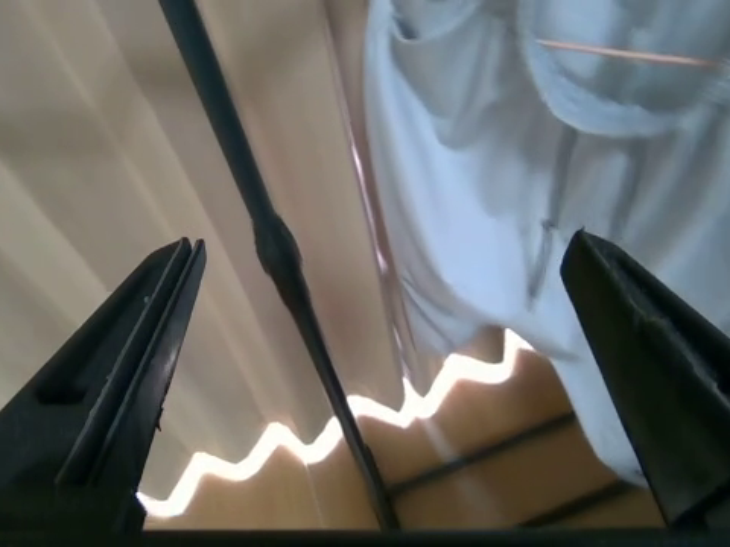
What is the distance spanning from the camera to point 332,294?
2.656 ft

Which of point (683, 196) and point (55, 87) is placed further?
point (55, 87)

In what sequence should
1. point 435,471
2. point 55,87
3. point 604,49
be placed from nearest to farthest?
point 604,49
point 55,87
point 435,471

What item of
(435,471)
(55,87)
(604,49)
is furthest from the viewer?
(435,471)

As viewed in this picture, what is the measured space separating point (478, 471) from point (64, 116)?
3.134 ft

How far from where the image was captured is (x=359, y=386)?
101.3 centimetres

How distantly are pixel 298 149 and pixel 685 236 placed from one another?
42.2cm

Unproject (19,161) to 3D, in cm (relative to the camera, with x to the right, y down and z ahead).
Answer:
(-36.9, -11.9, 51.0)

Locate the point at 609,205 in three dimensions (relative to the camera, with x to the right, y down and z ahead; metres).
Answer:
(0.181, -0.050, 0.373)

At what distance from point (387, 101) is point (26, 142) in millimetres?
376

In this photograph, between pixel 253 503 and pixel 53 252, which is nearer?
pixel 53 252

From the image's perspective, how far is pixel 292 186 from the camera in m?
0.65

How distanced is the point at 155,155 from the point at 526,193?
1.301 ft

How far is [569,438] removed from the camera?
1.05 metres

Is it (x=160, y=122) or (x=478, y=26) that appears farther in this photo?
(x=160, y=122)

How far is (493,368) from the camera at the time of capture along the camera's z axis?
3.859 feet

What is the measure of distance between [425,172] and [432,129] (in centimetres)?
4.3

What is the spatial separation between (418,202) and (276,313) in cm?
39.2

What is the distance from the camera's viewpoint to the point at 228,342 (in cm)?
79.0

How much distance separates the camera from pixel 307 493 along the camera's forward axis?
1.06 m

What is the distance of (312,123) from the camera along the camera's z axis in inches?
22.96

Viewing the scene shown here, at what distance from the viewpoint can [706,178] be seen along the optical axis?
1.019ft

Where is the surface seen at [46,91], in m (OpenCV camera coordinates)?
(-0.311, -0.178, 0.468)
